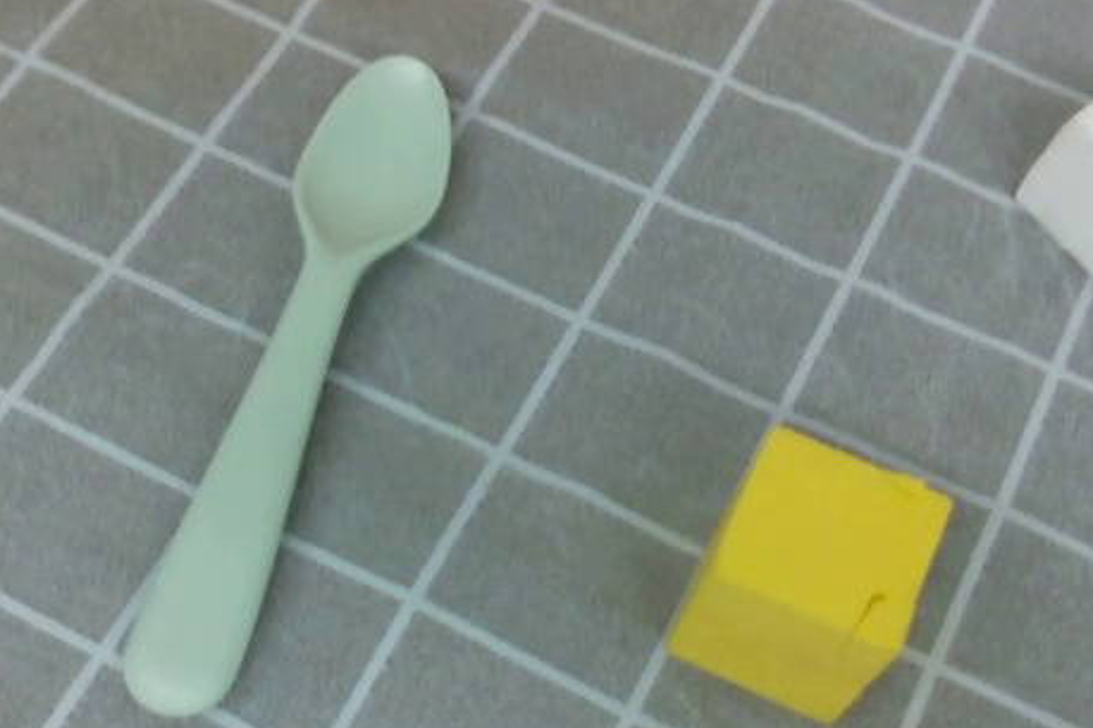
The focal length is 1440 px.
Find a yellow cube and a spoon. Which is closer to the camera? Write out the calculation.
Yellow cube: pixel (798, 612), depth ≈ 25.4 cm
Spoon: pixel (373, 170), depth ≈ 32.8 cm
Depths: 25.4 < 32.8
Closer: yellow cube
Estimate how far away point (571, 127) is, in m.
0.343
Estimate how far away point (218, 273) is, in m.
0.320
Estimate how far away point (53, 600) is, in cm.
28.7
